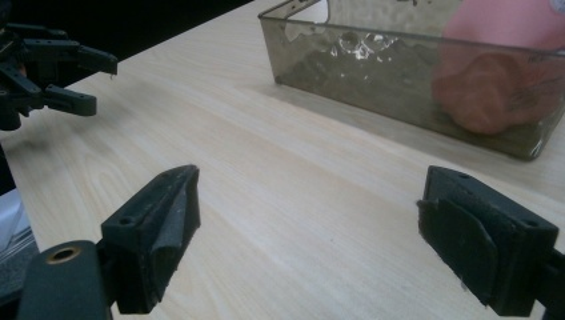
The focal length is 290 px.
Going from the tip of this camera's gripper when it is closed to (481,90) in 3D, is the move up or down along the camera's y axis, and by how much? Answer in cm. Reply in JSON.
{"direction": "up", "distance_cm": 5.2}

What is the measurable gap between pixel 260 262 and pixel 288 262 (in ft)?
0.059

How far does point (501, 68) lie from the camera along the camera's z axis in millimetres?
172

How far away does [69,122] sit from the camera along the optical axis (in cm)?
37.3

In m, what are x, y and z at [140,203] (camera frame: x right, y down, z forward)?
(-0.035, 0.011, 0.071)

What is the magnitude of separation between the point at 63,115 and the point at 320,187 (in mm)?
380

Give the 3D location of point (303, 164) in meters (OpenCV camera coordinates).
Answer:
(0.017, 0.004, 0.239)

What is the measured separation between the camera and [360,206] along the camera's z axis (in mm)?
199

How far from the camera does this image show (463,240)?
3.04 inches

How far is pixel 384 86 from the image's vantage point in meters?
0.239

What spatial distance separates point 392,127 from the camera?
0.826 feet

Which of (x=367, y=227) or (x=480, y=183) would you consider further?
(x=367, y=227)

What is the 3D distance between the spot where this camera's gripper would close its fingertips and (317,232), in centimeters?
8.9

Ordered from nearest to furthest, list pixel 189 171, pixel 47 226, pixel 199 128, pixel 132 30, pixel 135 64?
1. pixel 189 171
2. pixel 47 226
3. pixel 199 128
4. pixel 135 64
5. pixel 132 30

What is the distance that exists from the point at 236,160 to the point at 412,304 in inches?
6.70

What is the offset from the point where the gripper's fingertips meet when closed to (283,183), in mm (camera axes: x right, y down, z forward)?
(-8, 12, 115)

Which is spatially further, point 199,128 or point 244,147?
point 199,128

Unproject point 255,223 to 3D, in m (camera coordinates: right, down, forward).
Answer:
(-0.019, 0.045, 0.204)

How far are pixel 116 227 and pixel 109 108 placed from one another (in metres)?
0.381

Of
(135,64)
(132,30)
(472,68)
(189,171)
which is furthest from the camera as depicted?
(132,30)

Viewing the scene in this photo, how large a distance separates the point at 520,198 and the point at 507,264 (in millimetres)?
153

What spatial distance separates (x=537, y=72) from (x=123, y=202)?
30.4cm

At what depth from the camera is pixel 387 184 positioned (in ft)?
0.682

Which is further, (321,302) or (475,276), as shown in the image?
(321,302)

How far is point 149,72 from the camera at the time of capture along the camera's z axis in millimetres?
448

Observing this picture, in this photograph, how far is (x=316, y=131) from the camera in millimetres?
268

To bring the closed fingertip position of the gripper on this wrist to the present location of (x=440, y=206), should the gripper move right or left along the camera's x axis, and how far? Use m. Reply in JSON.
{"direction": "right", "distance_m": 0.038}
